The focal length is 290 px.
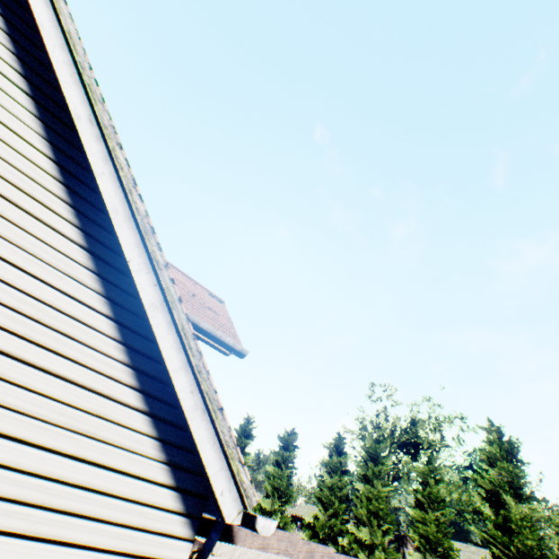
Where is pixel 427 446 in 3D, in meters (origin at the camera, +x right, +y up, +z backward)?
(19.71, -22.25, -38.43)

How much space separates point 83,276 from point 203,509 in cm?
263

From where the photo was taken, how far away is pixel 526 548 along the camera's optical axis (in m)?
18.7

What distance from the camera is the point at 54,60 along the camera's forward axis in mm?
2898

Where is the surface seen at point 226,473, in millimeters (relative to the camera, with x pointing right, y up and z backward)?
(-515, -1875, -2797)

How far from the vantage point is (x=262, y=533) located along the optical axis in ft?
8.69

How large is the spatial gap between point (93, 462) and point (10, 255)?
193 centimetres

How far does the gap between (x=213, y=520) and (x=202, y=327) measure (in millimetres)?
2420

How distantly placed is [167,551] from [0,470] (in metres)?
1.56

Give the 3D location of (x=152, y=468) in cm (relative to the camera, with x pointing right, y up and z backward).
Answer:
(-121, -179, -274)

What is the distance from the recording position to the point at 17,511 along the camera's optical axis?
209cm

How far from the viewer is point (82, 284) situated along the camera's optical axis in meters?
2.82

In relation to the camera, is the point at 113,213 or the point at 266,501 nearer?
the point at 113,213

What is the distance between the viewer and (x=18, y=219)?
2.63 m

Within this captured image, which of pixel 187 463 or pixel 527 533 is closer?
pixel 187 463

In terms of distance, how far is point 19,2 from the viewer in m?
3.26

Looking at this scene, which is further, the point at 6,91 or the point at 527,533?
the point at 527,533

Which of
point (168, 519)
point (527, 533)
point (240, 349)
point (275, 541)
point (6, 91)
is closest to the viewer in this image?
point (168, 519)

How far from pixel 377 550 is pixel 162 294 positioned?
31788 millimetres

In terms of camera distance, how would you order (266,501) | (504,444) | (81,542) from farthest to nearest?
(266,501) → (504,444) → (81,542)

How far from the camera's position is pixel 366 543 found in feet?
80.9

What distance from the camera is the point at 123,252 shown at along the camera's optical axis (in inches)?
110

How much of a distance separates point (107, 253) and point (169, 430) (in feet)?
6.41
